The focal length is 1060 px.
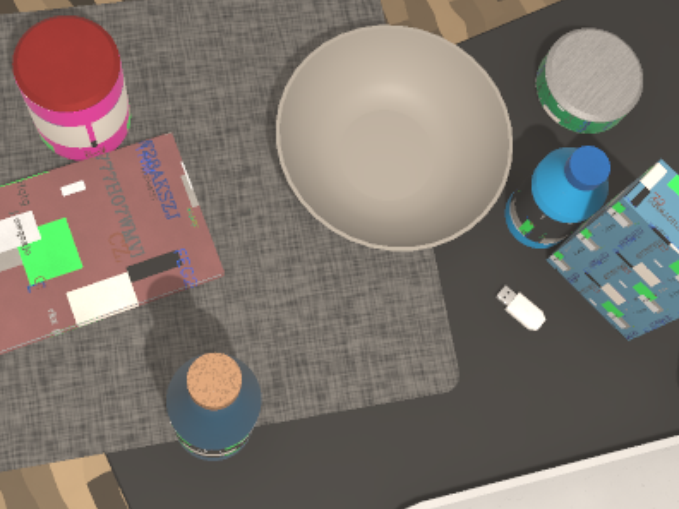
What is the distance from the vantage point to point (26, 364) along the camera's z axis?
2.623ft

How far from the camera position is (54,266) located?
31.80 inches

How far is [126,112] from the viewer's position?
0.819 m

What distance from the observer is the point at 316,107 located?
33.83 inches

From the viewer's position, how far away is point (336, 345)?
83.0 centimetres

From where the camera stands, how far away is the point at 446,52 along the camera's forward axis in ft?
2.813

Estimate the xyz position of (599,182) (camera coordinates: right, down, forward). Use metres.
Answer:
(0.186, -0.052, 0.753)

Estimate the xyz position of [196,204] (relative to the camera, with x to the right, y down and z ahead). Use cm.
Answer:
(-11.2, -3.9, 83.3)

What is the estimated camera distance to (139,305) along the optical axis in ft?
2.691

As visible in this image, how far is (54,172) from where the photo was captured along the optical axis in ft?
2.711

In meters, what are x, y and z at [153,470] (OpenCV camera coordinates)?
(-0.139, 0.161, 0.791)

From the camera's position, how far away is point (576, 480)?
2.700ft
